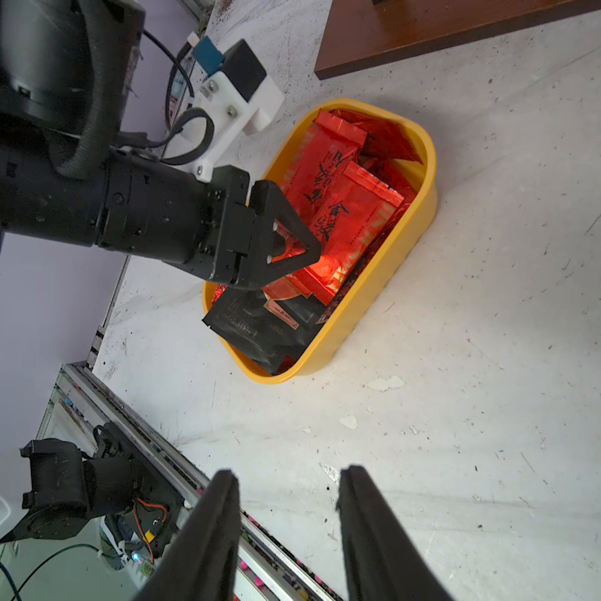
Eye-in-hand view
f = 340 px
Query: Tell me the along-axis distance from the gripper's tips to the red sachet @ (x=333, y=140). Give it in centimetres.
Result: around 26.5 cm
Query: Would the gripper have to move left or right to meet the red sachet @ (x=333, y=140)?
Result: right
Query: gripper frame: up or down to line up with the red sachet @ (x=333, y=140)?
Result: up
